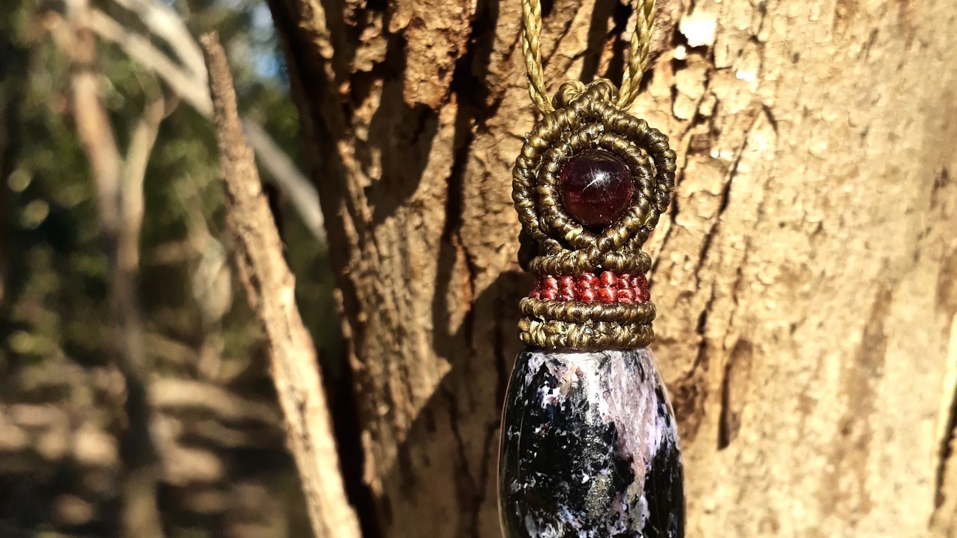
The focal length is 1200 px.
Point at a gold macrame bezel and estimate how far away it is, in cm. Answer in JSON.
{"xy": [576, 241], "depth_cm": 14.9}
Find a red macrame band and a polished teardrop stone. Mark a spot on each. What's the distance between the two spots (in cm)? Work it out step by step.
Red macrame band: pixel (594, 287), depth ≈ 15.0 cm
Polished teardrop stone: pixel (590, 477), depth ≈ 15.3 cm
Difference across the image ≈ 2.4 cm
Depth difference = 15.3 − 15.0 = 0.3 cm
Distance = √(difference across the image² + depth difference²) = √(2.4² + 0.3²) = 2.4 cm
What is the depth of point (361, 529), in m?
0.20
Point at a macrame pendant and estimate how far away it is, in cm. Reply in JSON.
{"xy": [590, 363], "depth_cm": 15.1}
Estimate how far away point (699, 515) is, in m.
0.17
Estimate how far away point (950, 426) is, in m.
0.17
